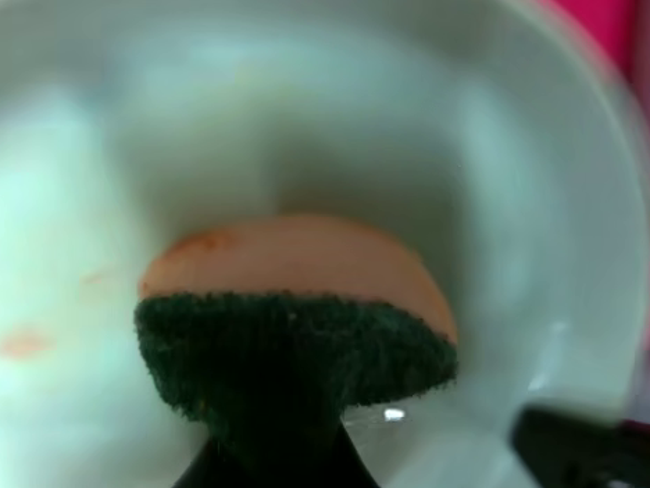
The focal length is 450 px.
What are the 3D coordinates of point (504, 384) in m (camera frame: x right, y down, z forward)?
(0.050, 0.040, 0.132)

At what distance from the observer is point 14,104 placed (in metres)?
0.062

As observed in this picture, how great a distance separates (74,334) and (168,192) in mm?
32

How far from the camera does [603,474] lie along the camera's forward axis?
0.128m

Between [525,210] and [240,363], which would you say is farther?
[525,210]

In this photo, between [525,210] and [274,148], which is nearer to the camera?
[274,148]

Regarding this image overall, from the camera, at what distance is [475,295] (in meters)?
0.118

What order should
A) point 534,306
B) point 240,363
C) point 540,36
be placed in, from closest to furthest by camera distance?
1. point 240,363
2. point 540,36
3. point 534,306

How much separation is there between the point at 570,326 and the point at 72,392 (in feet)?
0.398

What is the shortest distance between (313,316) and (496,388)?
0.278ft

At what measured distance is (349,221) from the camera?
0.095 metres

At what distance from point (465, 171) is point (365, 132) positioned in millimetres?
26

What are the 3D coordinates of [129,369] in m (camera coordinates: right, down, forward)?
(-0.039, 0.025, 0.086)

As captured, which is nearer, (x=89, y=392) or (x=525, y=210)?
(x=89, y=392)

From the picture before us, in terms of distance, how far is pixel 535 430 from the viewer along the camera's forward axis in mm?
139

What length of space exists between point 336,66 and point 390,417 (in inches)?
3.49

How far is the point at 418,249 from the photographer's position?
106 mm

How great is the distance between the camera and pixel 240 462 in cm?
6.2

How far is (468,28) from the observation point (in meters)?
0.089

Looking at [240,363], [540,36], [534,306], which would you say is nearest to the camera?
[240,363]

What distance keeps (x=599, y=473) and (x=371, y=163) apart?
10.8cm

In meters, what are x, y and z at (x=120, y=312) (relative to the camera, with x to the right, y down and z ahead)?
(-0.039, 0.013, 0.081)

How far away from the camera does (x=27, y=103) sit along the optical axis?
0.063 meters
